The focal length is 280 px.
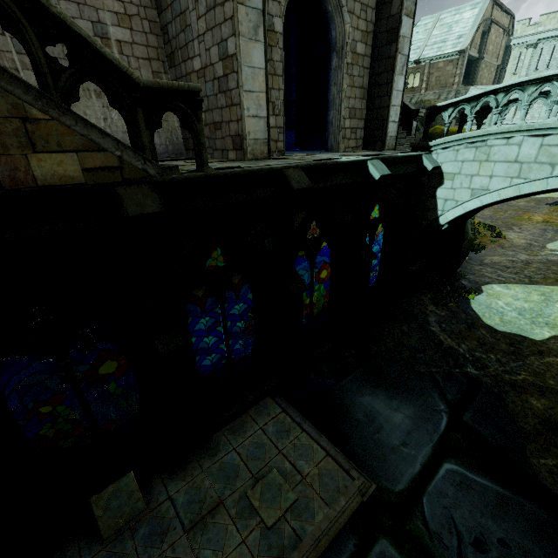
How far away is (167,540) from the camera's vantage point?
527 centimetres

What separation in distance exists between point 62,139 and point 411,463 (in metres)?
9.11

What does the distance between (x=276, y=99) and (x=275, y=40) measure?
55.5 inches

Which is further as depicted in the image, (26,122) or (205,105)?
(205,105)

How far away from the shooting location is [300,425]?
23.9 feet

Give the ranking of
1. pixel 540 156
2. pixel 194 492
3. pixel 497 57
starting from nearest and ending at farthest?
pixel 194 492, pixel 540 156, pixel 497 57

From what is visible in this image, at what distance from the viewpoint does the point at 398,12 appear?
933 cm

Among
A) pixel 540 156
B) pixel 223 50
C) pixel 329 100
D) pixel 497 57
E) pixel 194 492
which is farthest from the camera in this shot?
pixel 497 57

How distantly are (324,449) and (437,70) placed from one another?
4961cm

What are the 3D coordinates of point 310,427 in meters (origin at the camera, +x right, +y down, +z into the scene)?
(0.84, 3.91, 7.35)

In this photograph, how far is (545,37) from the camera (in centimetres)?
3164

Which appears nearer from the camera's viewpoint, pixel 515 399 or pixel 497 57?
pixel 515 399

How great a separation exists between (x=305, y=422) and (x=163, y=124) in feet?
33.1

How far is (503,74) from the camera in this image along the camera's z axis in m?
43.9

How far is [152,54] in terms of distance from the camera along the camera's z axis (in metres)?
8.48

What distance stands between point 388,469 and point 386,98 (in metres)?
12.0

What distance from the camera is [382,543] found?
5.36m

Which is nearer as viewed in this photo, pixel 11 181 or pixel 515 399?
pixel 11 181

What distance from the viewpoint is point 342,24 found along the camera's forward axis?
917 centimetres

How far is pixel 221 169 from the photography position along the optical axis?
5.36 metres

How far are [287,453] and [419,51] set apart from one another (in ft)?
172

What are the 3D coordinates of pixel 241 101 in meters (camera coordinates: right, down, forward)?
(-0.89, -4.26, 6.69)

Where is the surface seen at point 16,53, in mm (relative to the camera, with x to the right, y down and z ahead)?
(-6349, -5443, 6738)
